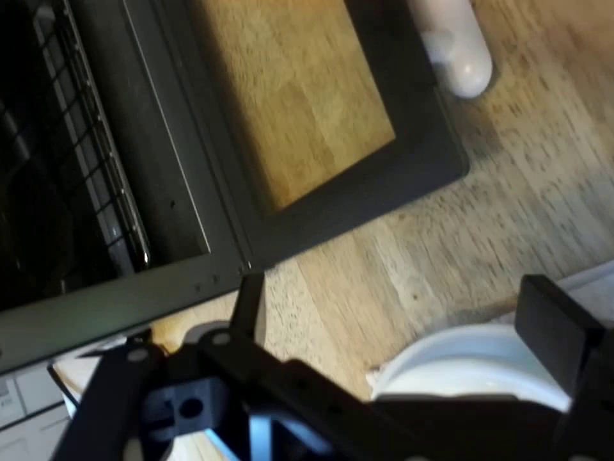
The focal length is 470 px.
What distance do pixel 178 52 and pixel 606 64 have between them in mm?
265

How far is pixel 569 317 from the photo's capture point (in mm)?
129

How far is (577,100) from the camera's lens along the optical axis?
0.210m

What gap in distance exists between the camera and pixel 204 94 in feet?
1.096

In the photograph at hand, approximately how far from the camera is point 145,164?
1.256ft

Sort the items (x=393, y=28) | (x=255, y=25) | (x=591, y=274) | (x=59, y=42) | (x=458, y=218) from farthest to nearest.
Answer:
(x=59, y=42) → (x=255, y=25) → (x=458, y=218) → (x=591, y=274) → (x=393, y=28)

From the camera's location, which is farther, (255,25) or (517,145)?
(255,25)

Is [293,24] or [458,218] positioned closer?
[458,218]

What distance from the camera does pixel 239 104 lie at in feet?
1.104

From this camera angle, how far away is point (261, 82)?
321 mm

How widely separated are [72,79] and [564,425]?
1.374ft

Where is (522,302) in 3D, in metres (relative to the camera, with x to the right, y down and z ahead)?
(0.072, 0.024, 0.157)

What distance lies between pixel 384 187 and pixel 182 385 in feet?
0.450

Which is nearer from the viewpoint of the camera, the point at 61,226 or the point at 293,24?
the point at 293,24

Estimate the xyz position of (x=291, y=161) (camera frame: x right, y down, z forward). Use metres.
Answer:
(-0.010, -0.047, 0.315)

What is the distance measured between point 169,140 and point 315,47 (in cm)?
11.6

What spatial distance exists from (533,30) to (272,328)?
0.833 ft

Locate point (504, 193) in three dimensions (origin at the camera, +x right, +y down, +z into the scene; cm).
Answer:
(9.9, -1.9, 23.6)

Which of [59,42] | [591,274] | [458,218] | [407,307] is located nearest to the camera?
[591,274]

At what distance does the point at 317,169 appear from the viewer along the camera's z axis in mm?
304

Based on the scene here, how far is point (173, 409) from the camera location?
0.366ft

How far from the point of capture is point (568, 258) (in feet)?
0.729

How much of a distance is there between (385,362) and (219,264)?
124 millimetres
